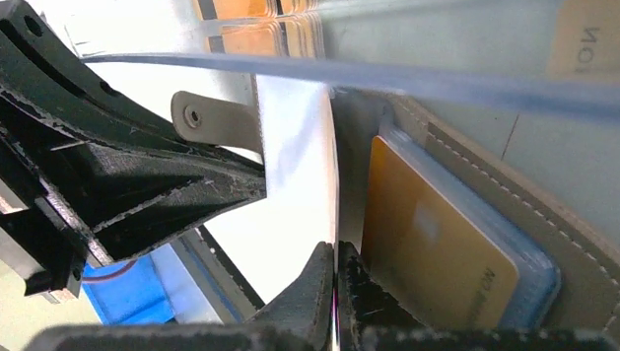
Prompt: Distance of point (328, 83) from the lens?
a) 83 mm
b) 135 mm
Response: b)

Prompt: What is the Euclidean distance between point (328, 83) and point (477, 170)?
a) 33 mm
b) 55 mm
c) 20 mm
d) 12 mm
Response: b)

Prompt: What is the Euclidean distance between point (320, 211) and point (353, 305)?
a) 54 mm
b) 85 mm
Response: b)

